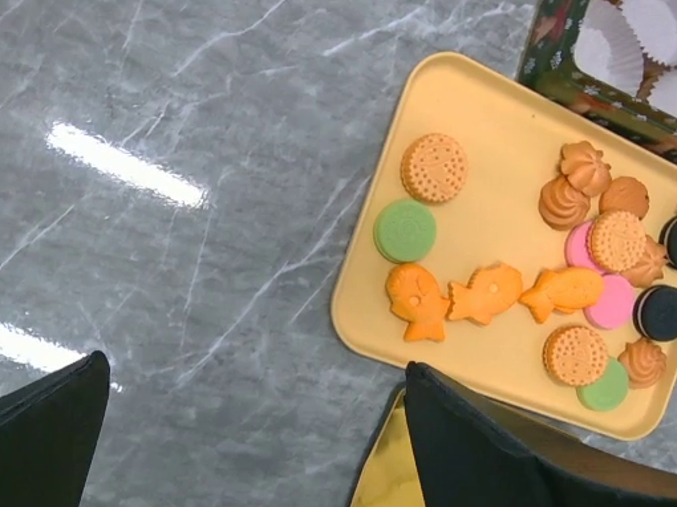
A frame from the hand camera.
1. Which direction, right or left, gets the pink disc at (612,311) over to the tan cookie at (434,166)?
left
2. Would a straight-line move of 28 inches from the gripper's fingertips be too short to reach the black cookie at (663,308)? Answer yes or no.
No
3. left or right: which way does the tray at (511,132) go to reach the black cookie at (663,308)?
right
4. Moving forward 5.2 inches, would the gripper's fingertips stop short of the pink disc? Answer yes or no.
Yes
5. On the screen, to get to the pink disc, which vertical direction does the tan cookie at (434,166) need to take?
down
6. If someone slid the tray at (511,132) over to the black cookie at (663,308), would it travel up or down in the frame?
down
